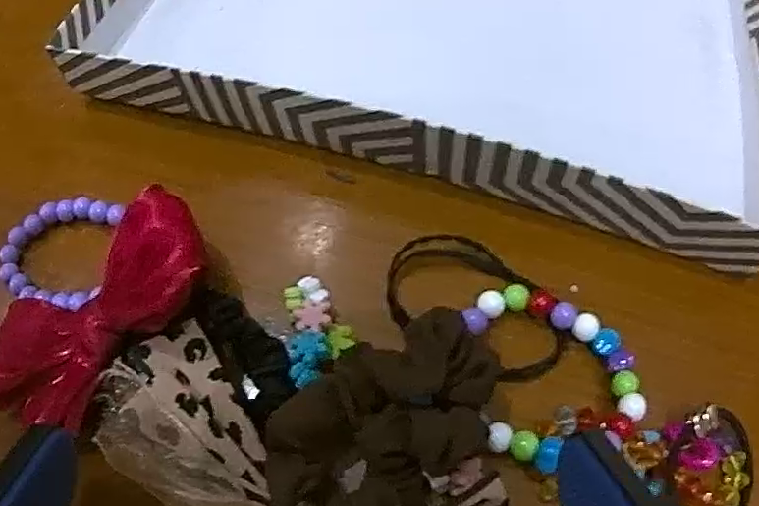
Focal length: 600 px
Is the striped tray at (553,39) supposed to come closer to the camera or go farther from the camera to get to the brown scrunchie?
closer
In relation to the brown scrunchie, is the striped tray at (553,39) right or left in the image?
right
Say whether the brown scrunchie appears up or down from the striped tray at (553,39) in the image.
down
